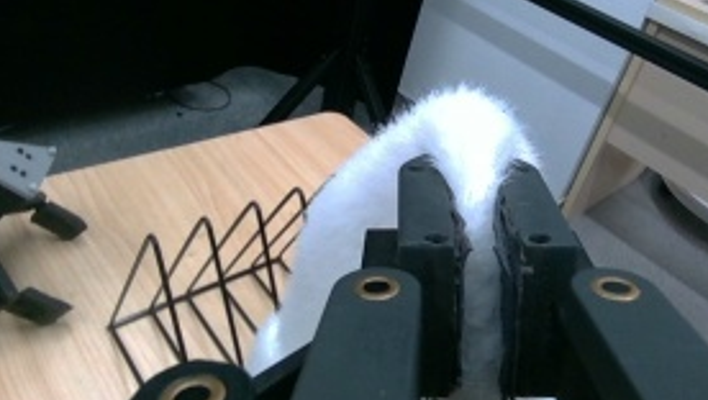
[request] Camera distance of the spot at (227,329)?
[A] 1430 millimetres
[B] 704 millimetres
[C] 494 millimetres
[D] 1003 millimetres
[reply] C
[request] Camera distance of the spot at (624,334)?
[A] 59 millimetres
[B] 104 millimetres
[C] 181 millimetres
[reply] A
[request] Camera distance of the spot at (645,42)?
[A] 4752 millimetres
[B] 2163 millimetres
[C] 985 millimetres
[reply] C
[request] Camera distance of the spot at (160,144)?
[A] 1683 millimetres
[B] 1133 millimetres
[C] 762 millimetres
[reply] A
